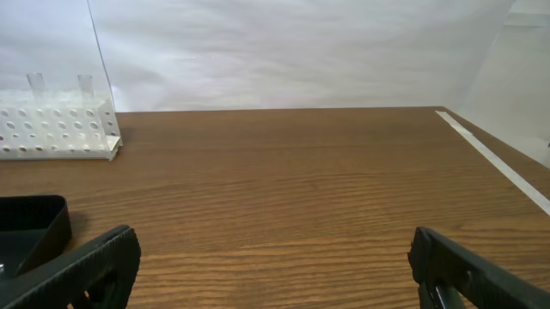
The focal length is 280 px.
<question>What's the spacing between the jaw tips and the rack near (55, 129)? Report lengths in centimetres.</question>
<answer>44.7 cm</answer>
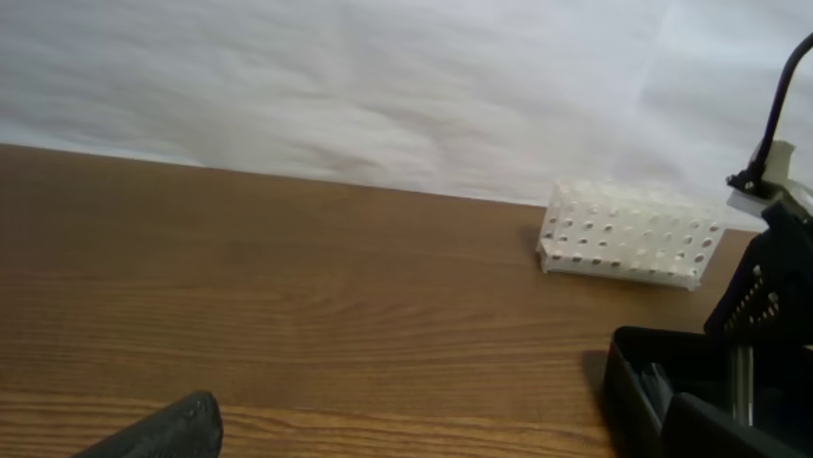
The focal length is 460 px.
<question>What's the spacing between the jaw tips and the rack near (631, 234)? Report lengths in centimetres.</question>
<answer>43.4 cm</answer>
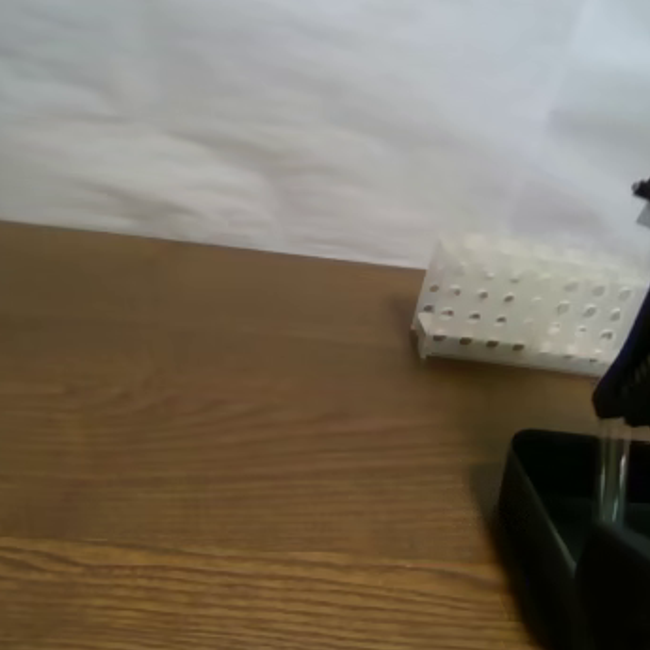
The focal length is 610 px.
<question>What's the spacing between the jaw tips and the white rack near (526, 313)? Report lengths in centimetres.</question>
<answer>43.2 cm</answer>
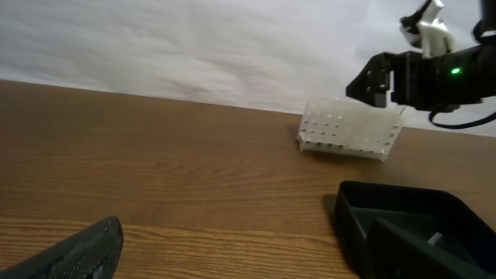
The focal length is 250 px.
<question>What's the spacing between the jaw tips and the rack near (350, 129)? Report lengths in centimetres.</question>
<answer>43.5 cm</answer>
